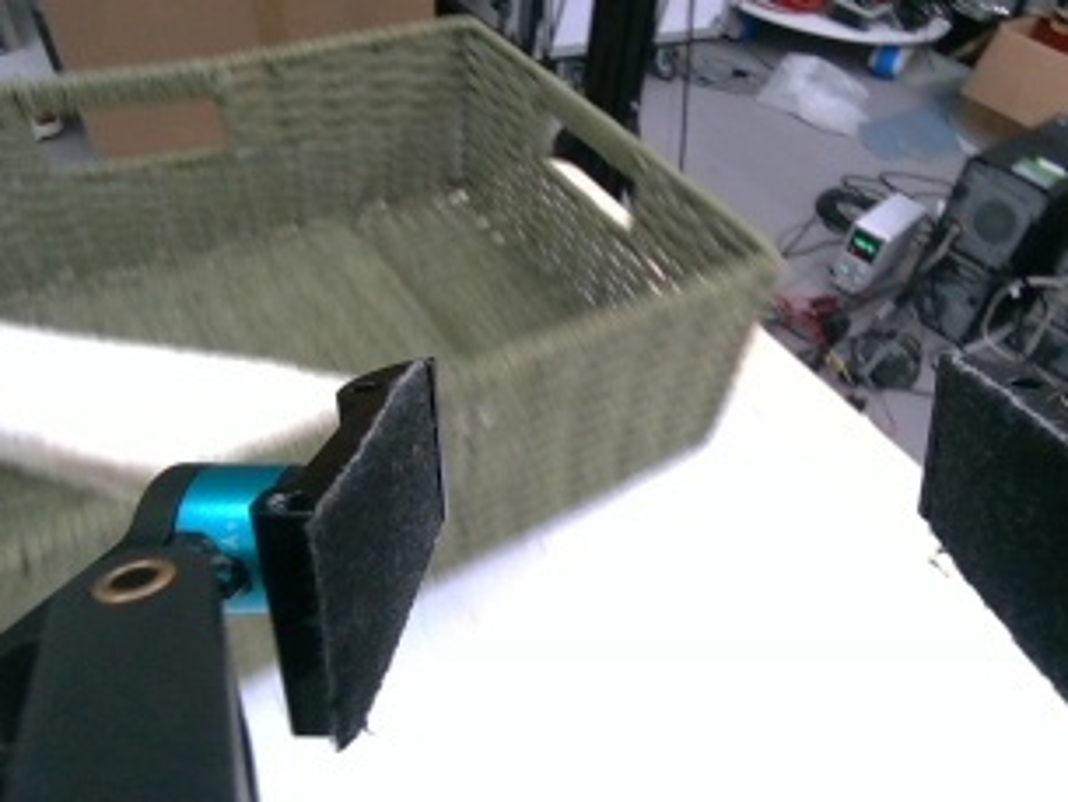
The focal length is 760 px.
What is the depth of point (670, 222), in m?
0.358
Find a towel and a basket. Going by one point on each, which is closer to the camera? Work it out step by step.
Towel: at (82, 408), depth ~ 31.8 cm
Basket: at (376, 236), depth ~ 47.0 cm
Compare the depths: 31.8 < 47.0
Answer: towel
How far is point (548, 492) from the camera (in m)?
0.326
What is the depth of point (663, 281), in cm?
37.8
